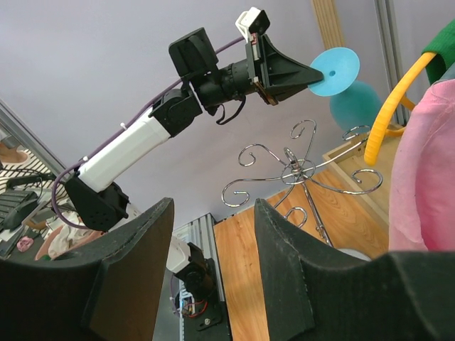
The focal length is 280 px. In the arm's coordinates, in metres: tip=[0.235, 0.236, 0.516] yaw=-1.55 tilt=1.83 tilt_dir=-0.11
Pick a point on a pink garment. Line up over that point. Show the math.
Pink garment: pixel (422, 188)
Spot straight below the gripper: below the picture
Error right in the picture ≈ 0.157 m
Error up in the picture ≈ 0.106 m
Picture right, in the arm's axes = (cos(yaw), sin(yaw)) = (cos(-1.55), sin(-1.55)) = (0.021, -1.000)
Picture up, in the arm's axes = (-sin(yaw), cos(yaw)) = (1.000, 0.021)
Move = error right × picture right + error up × picture up = 0.157 × (0.021, -1.000) + 0.106 × (1.000, 0.021) = (0.109, -0.155) m
Target = tip + move = (0.235, 0.236) + (0.109, -0.155) = (0.344, 0.081) m
Length of the move = √(0.109² + (-0.155)²) = 0.189 m
Lined up already (within 0.02 m)? 0.189 ≥ 0.02, so no
